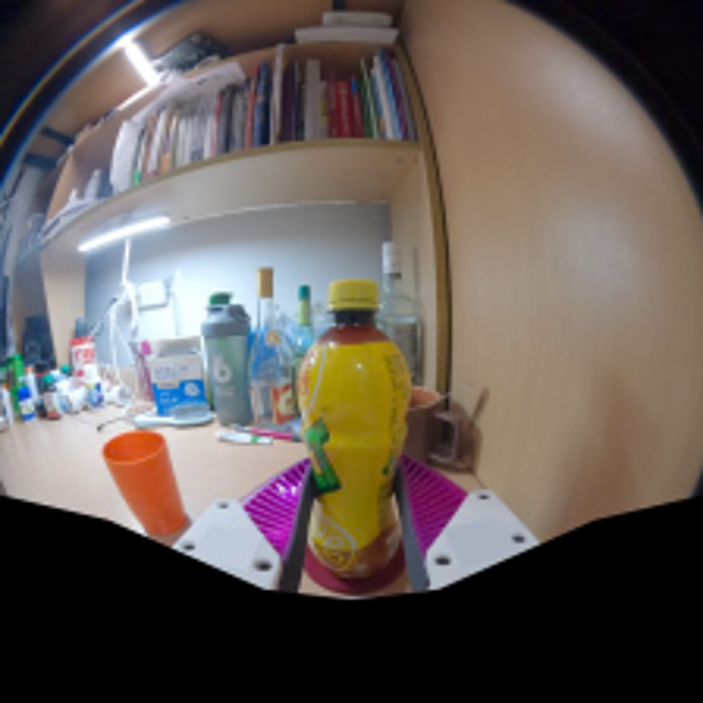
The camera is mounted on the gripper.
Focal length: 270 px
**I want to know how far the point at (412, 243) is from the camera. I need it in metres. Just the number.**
0.455

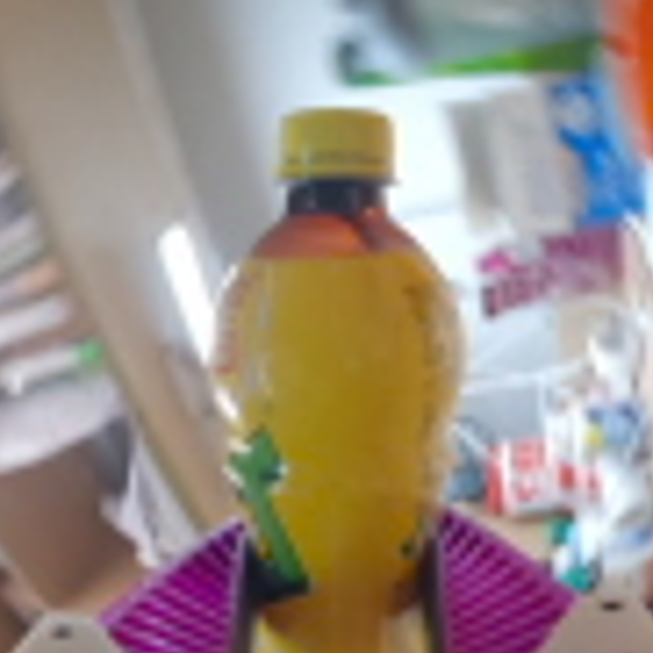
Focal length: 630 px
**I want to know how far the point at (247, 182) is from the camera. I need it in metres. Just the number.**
0.785

